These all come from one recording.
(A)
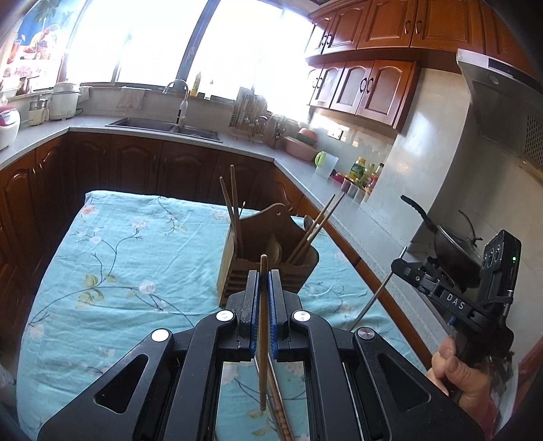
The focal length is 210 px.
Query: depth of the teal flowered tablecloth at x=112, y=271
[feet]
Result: 1.0ft
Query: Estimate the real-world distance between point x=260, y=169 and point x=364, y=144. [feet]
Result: 2.5ft
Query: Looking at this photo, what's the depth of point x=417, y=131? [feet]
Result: 2.3ft
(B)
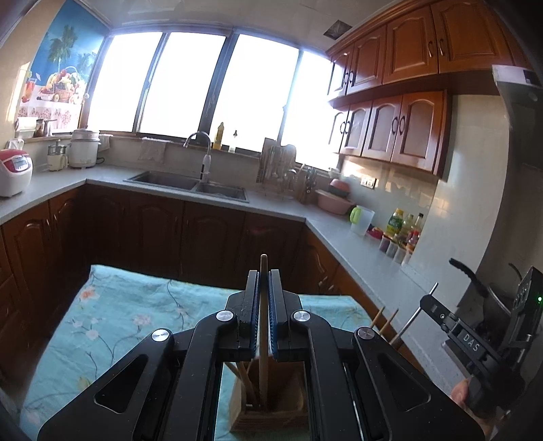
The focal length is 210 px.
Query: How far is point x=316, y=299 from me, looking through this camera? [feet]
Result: 1.9ft
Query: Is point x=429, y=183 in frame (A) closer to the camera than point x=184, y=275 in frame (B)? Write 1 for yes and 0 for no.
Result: 1
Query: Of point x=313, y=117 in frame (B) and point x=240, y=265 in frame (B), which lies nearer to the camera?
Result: point x=240, y=265 in frame (B)
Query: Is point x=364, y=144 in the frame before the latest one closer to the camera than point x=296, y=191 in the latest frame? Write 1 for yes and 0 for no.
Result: 1
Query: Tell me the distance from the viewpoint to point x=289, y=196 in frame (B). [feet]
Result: 5.3ft
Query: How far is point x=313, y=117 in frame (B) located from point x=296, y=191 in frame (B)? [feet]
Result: 2.5ft
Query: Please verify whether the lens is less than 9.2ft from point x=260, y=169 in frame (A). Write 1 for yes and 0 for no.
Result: 1
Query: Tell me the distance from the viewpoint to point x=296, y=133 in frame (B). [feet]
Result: 5.8ft
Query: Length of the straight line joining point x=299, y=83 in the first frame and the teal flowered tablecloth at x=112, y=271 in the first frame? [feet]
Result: 6.6ft
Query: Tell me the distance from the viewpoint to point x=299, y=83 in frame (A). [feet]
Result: 5.4ft
